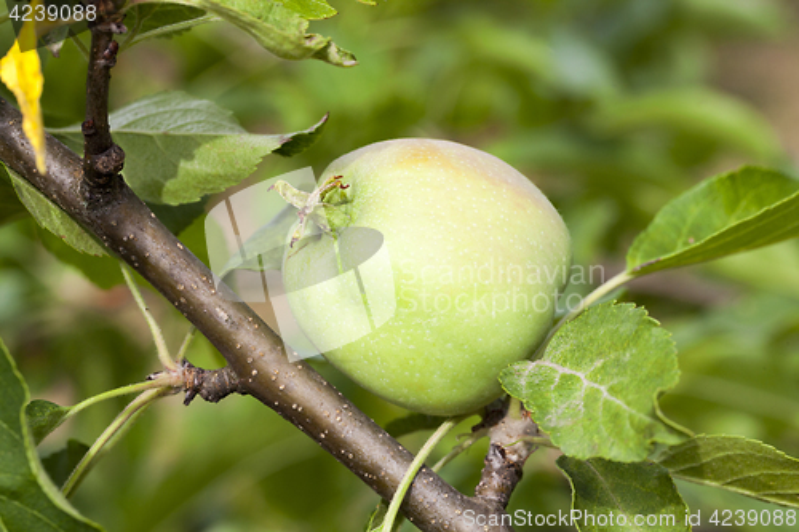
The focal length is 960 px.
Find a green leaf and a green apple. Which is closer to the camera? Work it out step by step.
Green leaf: pixel (189, 147), depth ≈ 23.6 cm
Green apple: pixel (424, 270), depth ≈ 20.8 cm
Depths: 20.8 < 23.6
Answer: green apple
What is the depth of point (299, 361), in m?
0.229
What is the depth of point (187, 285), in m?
0.221
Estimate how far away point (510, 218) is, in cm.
21.9
